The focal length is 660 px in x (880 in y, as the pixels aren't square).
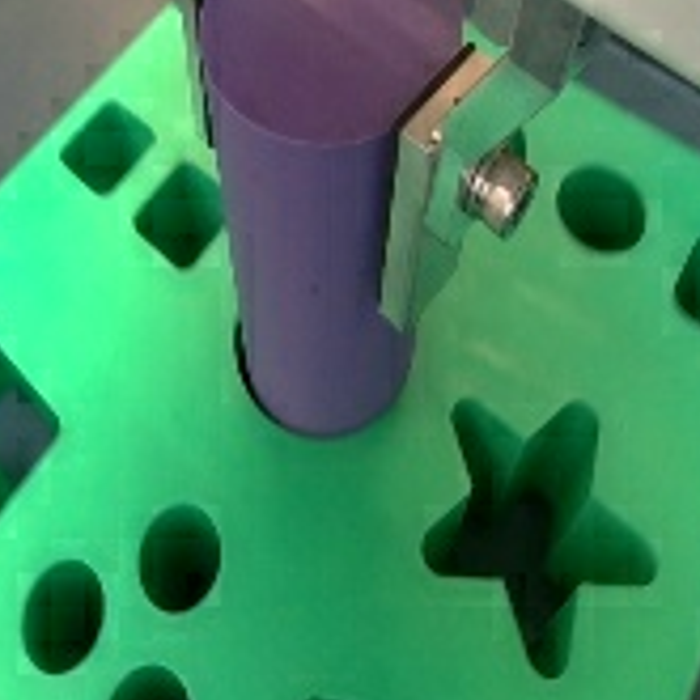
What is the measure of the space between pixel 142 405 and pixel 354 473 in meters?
0.062

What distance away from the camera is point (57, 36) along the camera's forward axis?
1.016 feet

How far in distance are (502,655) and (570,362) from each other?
65 millimetres

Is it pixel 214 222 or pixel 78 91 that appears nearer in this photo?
pixel 214 222

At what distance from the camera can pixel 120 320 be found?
0.639 feet

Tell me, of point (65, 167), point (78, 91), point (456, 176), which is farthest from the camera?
point (78, 91)

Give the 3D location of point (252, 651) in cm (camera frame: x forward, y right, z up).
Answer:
(16.1, -2.4, -5.5)

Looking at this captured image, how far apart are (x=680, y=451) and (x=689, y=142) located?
0.145 meters

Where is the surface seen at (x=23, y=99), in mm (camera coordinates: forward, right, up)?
(294, -153, 88)

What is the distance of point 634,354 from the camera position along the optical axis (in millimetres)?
194

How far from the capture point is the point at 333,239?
126 mm

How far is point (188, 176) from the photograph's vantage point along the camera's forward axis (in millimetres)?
223

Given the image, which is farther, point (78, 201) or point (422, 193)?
point (78, 201)

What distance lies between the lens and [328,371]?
0.156 meters

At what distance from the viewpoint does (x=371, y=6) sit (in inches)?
4.83

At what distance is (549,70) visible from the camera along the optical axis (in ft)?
0.331

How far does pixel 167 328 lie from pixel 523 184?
118 mm

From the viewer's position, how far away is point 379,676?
16.0 centimetres

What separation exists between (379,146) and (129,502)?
105 mm

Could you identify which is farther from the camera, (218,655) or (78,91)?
(78,91)

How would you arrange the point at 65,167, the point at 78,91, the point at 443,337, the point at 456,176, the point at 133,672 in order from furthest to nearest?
the point at 78,91 > the point at 65,167 > the point at 443,337 > the point at 133,672 > the point at 456,176

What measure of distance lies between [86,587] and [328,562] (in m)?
0.069

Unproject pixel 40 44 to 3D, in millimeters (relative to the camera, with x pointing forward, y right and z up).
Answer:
(308, -152, 113)
